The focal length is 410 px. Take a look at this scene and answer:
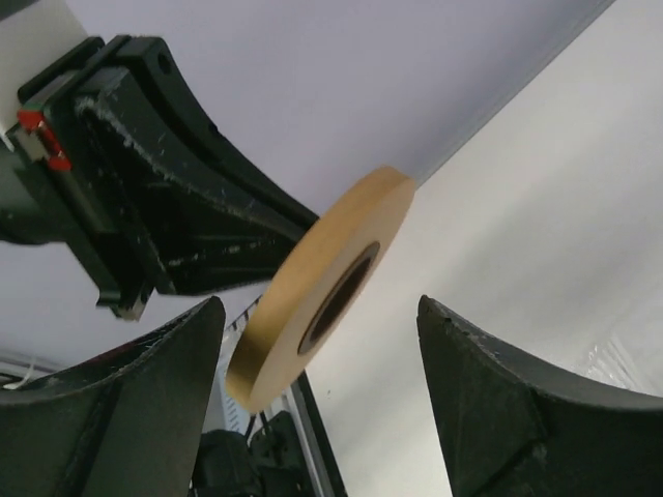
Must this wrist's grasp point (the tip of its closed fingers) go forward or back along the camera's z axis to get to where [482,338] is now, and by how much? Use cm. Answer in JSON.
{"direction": "back", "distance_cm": 4.6}

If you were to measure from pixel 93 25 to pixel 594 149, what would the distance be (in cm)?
51.9

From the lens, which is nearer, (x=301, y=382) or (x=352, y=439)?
(x=352, y=439)

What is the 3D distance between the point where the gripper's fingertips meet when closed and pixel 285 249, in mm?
42

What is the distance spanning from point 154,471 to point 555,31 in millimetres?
686

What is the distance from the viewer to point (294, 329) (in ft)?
0.447

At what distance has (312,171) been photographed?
57.4cm

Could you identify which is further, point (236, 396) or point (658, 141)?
point (658, 141)

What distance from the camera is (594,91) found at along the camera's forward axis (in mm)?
444

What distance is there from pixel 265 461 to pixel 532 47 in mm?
658

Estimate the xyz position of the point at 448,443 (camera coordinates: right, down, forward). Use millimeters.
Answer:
(33, 54, 113)

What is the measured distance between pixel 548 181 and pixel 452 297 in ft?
0.529

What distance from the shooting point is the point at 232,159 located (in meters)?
0.170

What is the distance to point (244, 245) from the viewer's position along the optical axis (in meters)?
0.178

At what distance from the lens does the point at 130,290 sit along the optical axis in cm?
17.2

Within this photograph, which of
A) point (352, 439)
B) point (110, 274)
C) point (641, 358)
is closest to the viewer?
point (110, 274)

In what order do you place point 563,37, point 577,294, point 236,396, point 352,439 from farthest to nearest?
point 563,37
point 352,439
point 577,294
point 236,396

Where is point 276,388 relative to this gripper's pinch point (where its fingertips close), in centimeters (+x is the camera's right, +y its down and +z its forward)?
(-1.8, 3.4, 1.2)

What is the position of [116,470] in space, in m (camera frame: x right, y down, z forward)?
(-0.039, 0.039, 0.072)

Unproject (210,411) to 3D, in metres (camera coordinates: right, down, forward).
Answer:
(-0.187, 0.248, 0.627)

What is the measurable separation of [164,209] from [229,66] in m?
0.360

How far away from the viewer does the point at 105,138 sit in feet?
0.424

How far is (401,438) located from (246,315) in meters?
0.360

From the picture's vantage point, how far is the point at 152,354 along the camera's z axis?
90 millimetres

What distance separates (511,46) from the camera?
0.554 m

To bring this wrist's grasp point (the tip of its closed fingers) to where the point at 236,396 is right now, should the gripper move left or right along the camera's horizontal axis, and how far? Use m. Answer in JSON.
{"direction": "left", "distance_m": 0.029}
